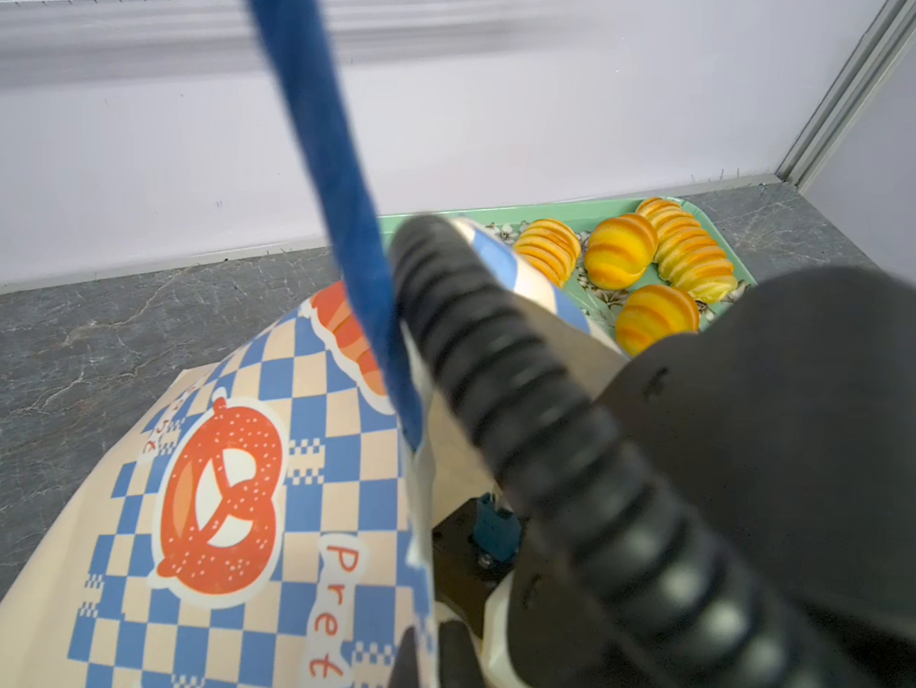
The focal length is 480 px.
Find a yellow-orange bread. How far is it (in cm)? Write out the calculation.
Position in the image: (623, 241)
Edges: (585, 265), (657, 239)
Apparent size = sqrt((657 - 585)^2 + (265 - 239)^2) = 77 px
Physical size: about 7.7 cm
Depth = focal length * physical size / apparent size = 480 * 7.7 / 77 = 48.0 cm
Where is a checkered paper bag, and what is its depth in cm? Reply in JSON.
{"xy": [174, 673], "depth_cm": 14.4}
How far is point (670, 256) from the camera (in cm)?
51.9
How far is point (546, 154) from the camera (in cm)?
58.2
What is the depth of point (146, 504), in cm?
17.0
